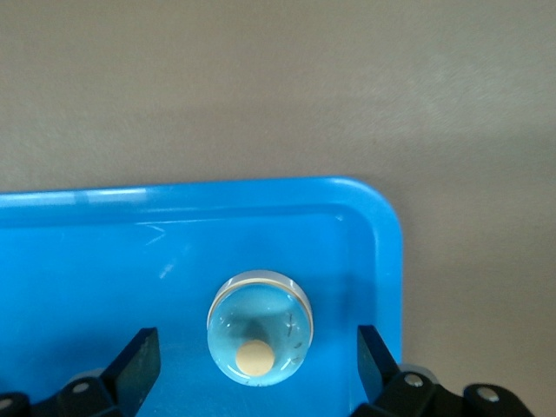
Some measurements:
<question>Check the photo: how much farther is the surface at (x=402, y=364) than the surface at (x=165, y=197), in inches?</question>
<answer>1.5 inches</answer>
<question>Check the photo: how much farther is the surface at (x=436, y=324) than the surface at (x=381, y=240), in inches?</question>
<answer>1.6 inches</answer>
<question>What depth would a depth sensor at the camera report for the surface at (x=269, y=232), in inches?</question>
<answer>8.0 inches</answer>
<question>What's the distance from my viewpoint to the surface at (x=195, y=18), in inches?</question>
<answer>7.4 inches</answer>
